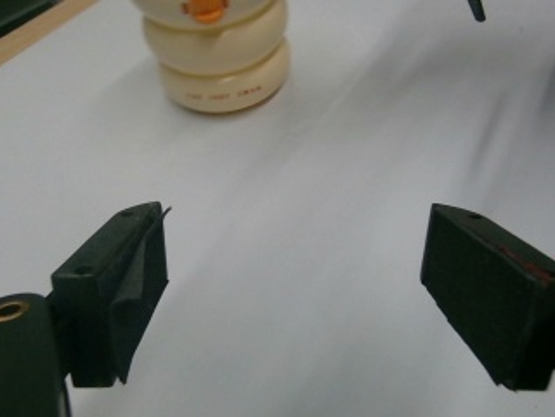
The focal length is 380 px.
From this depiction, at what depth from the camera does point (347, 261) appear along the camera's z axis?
0.205 m

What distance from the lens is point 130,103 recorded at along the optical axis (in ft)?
0.976

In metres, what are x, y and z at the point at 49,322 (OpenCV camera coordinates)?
(-0.038, 0.019, 0.061)

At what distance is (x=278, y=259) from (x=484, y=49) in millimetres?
247

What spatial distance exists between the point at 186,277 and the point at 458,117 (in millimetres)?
210

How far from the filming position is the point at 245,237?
0.713ft

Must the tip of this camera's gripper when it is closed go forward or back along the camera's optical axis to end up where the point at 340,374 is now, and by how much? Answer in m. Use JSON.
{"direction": "forward", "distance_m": 0.058}

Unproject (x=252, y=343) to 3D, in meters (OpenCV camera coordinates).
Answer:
(-0.012, 0.065, 0.182)

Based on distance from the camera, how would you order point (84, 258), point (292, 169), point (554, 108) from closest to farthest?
point (84, 258) → point (292, 169) → point (554, 108)

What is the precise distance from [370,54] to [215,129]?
0.476ft

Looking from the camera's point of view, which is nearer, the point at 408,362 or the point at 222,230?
the point at 408,362

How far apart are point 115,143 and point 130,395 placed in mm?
175

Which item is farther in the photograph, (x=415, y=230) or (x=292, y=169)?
(x=292, y=169)

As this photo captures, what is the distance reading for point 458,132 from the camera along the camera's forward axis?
25.6cm

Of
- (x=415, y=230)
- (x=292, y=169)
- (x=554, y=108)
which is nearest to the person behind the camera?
(x=415, y=230)

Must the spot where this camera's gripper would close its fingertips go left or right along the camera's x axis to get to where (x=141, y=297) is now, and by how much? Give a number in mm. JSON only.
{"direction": "left", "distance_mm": 32}

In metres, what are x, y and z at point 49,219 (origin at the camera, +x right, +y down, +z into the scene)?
(-0.146, 0.007, 0.233)

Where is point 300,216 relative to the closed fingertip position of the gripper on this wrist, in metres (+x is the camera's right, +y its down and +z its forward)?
(0.010, -0.003, 0.110)

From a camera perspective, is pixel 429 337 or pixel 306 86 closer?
pixel 429 337

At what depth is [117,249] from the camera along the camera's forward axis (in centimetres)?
7.5

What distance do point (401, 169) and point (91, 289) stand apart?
0.210 m

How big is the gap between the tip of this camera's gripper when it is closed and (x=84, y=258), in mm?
59

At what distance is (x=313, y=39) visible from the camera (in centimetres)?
33.0

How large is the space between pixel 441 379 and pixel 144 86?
0.958 ft

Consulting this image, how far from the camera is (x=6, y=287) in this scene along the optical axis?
0.680ft

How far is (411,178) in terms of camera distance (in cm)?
23.6

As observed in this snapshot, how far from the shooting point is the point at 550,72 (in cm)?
28.8
